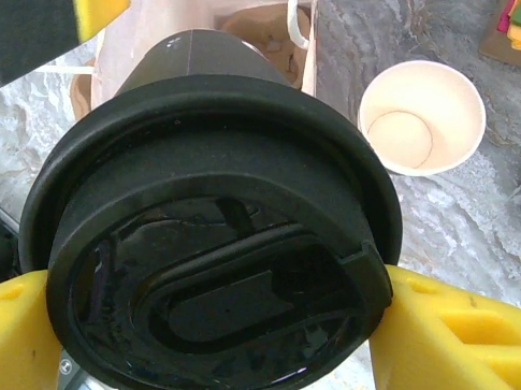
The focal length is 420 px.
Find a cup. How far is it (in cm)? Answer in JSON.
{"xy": [420, 115], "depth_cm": 40.4}
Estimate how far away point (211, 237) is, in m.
0.078
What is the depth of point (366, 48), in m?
0.465
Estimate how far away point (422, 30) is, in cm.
45.2
